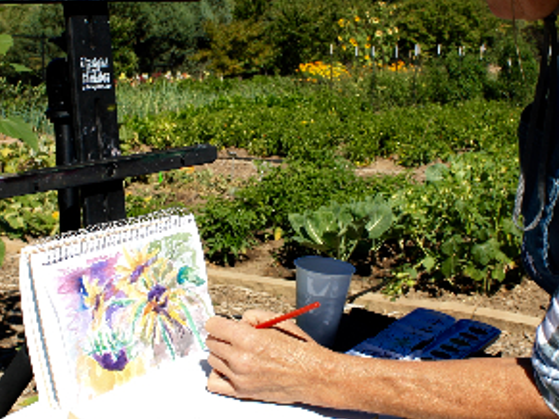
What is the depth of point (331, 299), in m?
1.711
